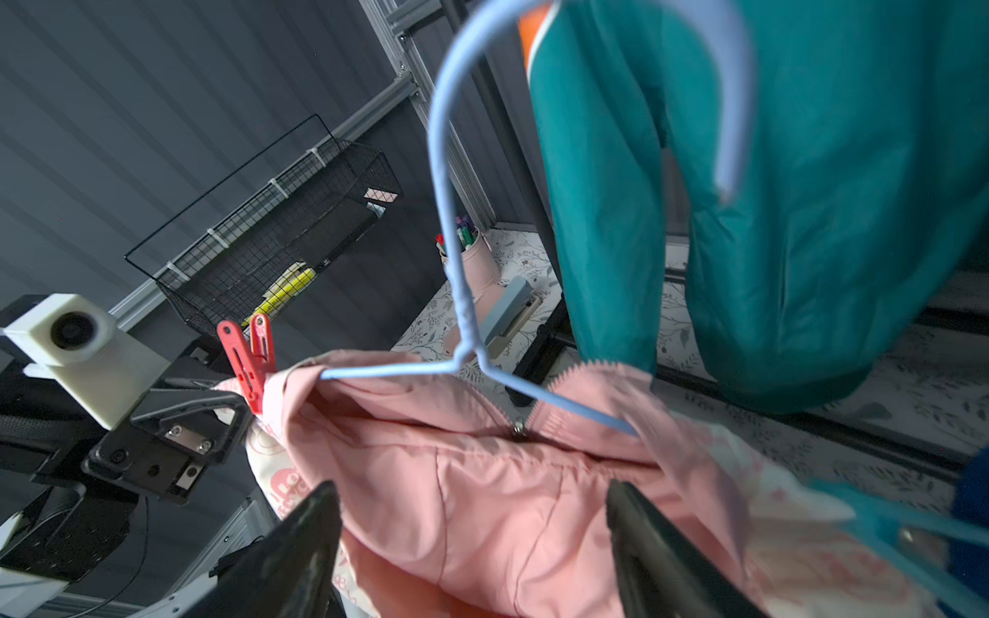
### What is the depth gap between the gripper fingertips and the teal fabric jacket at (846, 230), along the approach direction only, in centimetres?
~14.3 cm

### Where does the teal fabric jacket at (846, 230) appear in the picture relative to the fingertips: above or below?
above

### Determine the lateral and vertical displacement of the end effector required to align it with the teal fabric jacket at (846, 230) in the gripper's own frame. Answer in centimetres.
21.8 cm right; 3.2 cm up

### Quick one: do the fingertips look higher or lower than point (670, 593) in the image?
higher

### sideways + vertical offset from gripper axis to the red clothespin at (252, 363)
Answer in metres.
0.135 m left; 0.033 m down

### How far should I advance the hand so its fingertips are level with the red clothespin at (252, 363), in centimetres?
~10.4 cm

